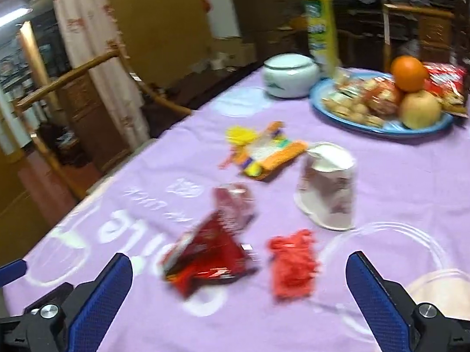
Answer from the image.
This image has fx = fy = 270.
[request] The red yarn tuft located at x=292, y=268 — how wide is it in reality in mm?
[reply] Width-wise, the red yarn tuft located at x=292, y=268 comes in at 45mm.
[request] Of the red yarn tuft located at x=292, y=268 and the orange-yellow wrapper located at x=269, y=150, which sits deeper in the scene?
[reply] Of the red yarn tuft located at x=292, y=268 and the orange-yellow wrapper located at x=269, y=150, the one farther from the camera is the orange-yellow wrapper.
